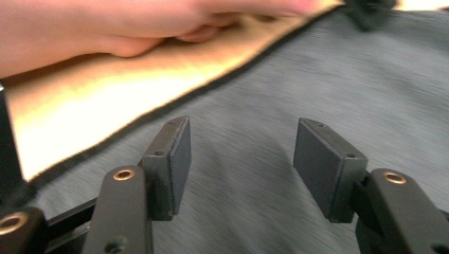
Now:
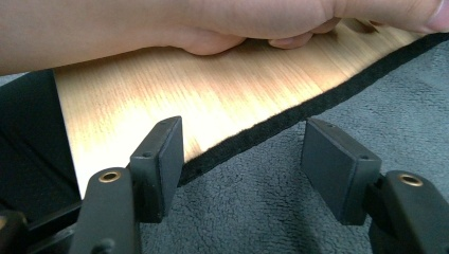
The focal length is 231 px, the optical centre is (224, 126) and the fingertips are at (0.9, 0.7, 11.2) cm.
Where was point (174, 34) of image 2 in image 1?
[95, 42]
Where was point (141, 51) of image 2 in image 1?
[76, 59]
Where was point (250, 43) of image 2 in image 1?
[170, 41]
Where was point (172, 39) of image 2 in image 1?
[96, 46]
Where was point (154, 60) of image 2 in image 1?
[89, 66]
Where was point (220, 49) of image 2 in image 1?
[140, 49]
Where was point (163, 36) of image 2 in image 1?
[87, 44]
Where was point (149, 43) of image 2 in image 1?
[80, 52]
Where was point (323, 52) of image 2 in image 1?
[230, 40]
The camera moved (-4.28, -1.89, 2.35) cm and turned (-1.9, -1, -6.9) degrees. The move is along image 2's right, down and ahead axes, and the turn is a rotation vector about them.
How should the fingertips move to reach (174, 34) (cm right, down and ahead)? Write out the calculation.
Same point in image 1: (95, 42)
Lens distortion: small
Corrected for the turn = (95, 42) rotated by (1.9, 1, 6.9) degrees = (110, 19)
Parallax in x = 110 - 174 = -64 px
Pixels from centre = 110 - 224 = -114 px
Depth = (focal length * move right - pixels from centre * move ahead) / parallax = (231 * (-4.28) - (-114) * 2.35) / (-64) = (-988.68 - (-267.9)) / (-64) = -720.78 / (-64) = 11.3 cm
Right of the camera = (x - centre x) * depth / focal length = (174 - 224) * 11.3 / 231 = -2.4 cm
Down from the camera = (y - centre y) * depth / focal length = (34 - 126) * 11.3 / 231 = -4.5 cm
Offset = (right, down, depth) - fingertips = (-2.4, -4.5, 11.3) - (0.9, 0.7, 11.2) = (-3.3, -5.2, 0.1) cm
If I closed now, would that point be between the fingertips? no
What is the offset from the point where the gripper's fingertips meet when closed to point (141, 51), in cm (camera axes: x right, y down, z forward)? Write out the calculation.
Same point in image 1: (76, 59)
Lens distortion: small
Corrected for the turn = (76, 59) rotated by (1.9, 1, 6.9) degrees = (90, 34)
Parallax in x = 90 - 141 = -51 px
Pixels from centre = 90 - 224 = -134 px
Depth = (focal length * move right - pixels from centre * move ahead) / parallax = (231 * (-4.28) - (-134) * 2.35) / (-51) = (-988.68 - (-314.9)) / (-51) = -673.78 / (-51) = 13.2 cm
Right of the camera = (x - centre x) * depth / focal length = (141 - 224) * 13.2 / 231 = -4.7 cm
Down from the camera = (y - centre y) * depth / focal length = (51 - 126) * 13.2 / 231 = -4.3 cm
Offset = (right, down, depth) - fingertips = (-4.7, -4.3, 13.2) - (0.9, 0.7, 11.2) = (-5.6, -5.0, 2.0) cm
If I closed now, would that point be between the fingertips? no
